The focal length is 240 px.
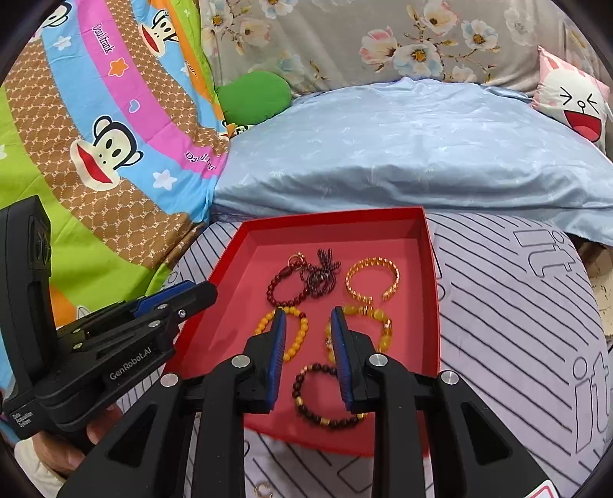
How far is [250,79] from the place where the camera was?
83.4cm

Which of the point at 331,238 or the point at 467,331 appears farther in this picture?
the point at 331,238

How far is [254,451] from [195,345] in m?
0.13

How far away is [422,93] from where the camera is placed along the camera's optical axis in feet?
2.14

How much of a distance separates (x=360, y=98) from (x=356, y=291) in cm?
81.0

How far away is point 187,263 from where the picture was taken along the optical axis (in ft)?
1.29

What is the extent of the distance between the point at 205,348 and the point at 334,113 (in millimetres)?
731

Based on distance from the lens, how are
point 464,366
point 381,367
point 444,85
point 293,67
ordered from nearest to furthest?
point 381,367, point 464,366, point 444,85, point 293,67

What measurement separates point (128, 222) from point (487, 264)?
0.62m

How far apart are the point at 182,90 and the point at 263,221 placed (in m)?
0.63

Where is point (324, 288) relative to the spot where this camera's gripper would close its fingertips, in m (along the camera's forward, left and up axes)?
(0.133, -0.017, 0.003)

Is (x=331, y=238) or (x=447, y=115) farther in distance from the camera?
(x=447, y=115)

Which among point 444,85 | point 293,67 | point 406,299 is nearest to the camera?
point 406,299

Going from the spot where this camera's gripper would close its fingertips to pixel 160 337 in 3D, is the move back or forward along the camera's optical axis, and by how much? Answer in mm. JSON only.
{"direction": "back", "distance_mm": 38}

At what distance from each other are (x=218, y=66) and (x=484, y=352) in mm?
1255

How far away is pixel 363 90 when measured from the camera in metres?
0.79

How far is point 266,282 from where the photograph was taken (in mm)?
298

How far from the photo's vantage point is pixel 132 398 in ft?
0.72

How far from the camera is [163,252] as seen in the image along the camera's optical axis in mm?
401

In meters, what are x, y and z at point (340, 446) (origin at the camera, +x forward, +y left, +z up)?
(0.145, -0.026, -0.152)

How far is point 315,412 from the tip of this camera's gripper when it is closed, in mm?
106

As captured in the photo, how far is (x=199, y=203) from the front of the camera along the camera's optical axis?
18.70 inches

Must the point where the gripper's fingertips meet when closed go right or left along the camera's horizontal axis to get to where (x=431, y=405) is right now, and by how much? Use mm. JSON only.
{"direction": "right", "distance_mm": 41}

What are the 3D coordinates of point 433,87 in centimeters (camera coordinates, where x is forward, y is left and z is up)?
(67.0, -50.4, 68.2)

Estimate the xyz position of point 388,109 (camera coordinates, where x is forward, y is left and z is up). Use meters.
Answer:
(0.568, -0.235, 0.434)

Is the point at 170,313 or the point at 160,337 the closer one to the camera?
the point at 160,337

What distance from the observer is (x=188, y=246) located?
0.46m
